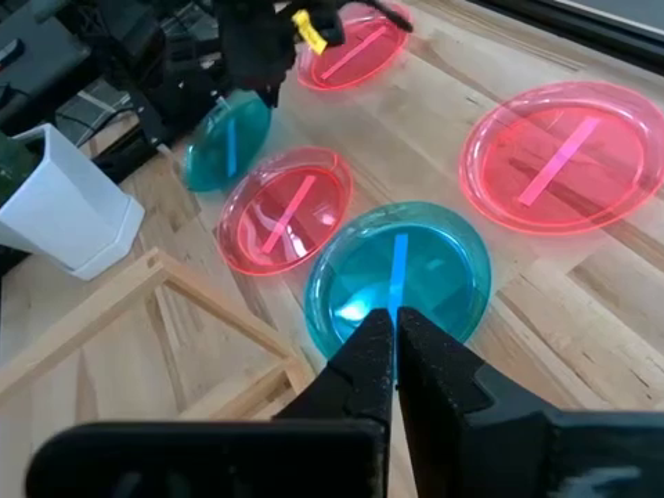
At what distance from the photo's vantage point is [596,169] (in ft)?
1.133

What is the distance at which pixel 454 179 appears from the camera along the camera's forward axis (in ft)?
1.323

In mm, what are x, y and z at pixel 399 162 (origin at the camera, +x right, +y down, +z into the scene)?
(67, -86, 444)

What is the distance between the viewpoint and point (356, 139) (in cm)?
49.0

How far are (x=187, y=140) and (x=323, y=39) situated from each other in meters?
0.288

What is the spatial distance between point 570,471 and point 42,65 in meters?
1.112

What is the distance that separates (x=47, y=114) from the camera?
0.886 m

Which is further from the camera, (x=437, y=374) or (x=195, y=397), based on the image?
(x=195, y=397)

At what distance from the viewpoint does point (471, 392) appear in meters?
0.064

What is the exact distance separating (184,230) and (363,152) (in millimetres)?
230

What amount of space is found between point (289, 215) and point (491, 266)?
21.6 centimetres

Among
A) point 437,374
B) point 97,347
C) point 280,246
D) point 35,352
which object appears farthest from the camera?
point 97,347

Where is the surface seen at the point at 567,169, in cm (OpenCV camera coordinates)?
(19.3, -6.5, 35.7)

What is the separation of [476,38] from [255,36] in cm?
24.9

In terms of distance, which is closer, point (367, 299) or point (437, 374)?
point (437, 374)

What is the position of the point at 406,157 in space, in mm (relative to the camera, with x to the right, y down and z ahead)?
(74, -91, 444)

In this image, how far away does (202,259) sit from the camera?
49.7 cm

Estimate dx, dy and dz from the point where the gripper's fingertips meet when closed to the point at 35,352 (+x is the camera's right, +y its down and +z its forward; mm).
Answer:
(-179, 38, 144)

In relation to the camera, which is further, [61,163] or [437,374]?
[61,163]

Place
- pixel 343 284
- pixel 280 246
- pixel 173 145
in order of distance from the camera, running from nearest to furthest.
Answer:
1. pixel 343 284
2. pixel 280 246
3. pixel 173 145

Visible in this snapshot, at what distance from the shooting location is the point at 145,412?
16.43 inches

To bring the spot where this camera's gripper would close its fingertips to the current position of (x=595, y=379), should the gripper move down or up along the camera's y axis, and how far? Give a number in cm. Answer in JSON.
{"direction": "down", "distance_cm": 6.3}

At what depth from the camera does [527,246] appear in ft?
1.110

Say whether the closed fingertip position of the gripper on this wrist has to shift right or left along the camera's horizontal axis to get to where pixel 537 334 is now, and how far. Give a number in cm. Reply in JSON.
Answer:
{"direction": "right", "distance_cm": 12.7}

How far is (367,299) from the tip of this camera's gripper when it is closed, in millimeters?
270

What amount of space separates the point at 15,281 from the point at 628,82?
0.774 metres

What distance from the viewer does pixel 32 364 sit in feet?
0.819
